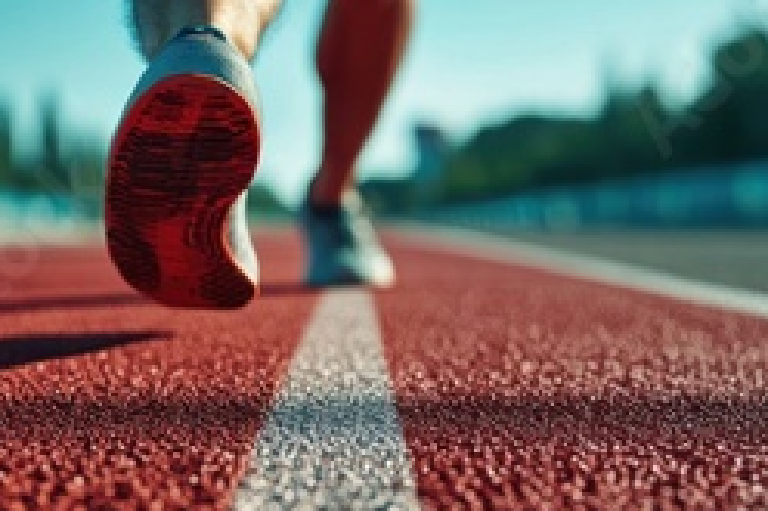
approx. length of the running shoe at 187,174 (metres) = 0.27
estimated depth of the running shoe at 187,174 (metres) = 1.29
